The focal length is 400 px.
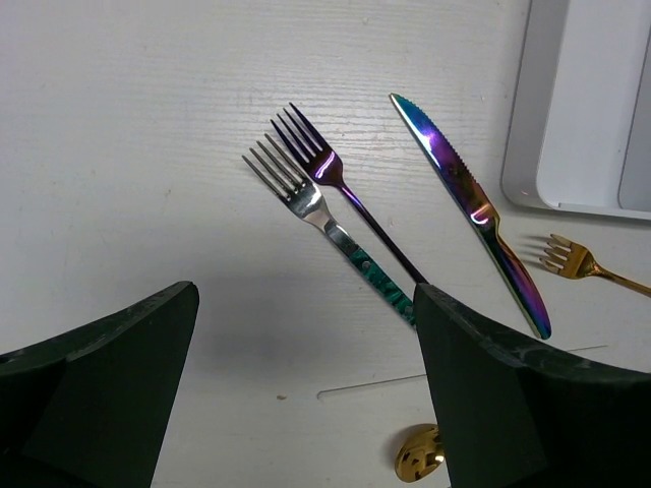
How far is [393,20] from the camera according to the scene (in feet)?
0.866

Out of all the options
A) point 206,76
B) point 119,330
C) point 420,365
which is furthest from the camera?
point 420,365

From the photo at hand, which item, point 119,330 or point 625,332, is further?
point 625,332

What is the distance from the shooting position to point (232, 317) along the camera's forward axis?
0.936 feet

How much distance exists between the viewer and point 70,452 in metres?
0.077

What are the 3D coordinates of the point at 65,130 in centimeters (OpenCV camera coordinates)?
(-16.4, -7.6, 25.7)

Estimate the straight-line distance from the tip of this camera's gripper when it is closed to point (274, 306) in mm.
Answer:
142

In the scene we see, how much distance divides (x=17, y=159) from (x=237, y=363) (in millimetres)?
200

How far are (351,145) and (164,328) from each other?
0.193 metres

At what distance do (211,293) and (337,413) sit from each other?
5.21 inches

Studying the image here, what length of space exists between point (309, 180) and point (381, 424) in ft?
0.638

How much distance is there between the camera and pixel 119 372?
0.311 feet

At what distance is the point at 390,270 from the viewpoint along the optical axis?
0.290m

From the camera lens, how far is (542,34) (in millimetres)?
255

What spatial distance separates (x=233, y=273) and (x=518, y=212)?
0.211 meters

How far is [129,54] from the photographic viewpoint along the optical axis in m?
0.253

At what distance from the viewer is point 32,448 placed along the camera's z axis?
0.068 meters

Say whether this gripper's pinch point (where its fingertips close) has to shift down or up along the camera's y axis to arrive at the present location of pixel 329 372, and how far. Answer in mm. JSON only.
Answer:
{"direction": "down", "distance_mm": 76}

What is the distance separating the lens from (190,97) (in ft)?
0.854

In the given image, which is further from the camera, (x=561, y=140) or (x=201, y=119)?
(x=561, y=140)

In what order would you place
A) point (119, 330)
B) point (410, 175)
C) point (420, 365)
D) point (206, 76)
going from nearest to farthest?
point (119, 330) → point (206, 76) → point (410, 175) → point (420, 365)

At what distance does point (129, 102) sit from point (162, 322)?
0.643ft

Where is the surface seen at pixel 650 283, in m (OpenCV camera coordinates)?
(0.261, 0.028, 0.310)

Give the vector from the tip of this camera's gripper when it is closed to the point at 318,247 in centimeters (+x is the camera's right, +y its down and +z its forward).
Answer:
(0.6, -1.7, 13.3)

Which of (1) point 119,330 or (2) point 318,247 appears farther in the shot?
(2) point 318,247

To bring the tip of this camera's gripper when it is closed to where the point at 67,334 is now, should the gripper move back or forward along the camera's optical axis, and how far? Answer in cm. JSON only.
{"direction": "back", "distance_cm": 5.5}

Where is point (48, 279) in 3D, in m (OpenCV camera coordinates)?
(-0.185, 0.021, 0.271)
